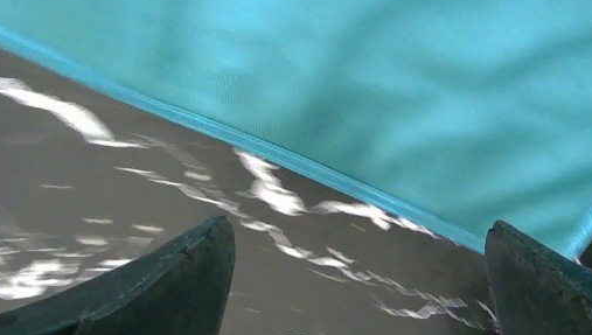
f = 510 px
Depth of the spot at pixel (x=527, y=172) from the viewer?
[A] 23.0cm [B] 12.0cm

[A]

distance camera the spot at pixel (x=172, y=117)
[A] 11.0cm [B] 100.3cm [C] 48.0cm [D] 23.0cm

[D]

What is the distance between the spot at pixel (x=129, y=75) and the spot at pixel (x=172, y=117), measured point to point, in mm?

24mm

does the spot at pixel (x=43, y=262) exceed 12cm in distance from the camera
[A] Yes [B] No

[A]

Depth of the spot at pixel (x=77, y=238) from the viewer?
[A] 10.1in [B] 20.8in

[A]

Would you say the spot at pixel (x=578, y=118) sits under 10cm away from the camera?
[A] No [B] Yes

[A]

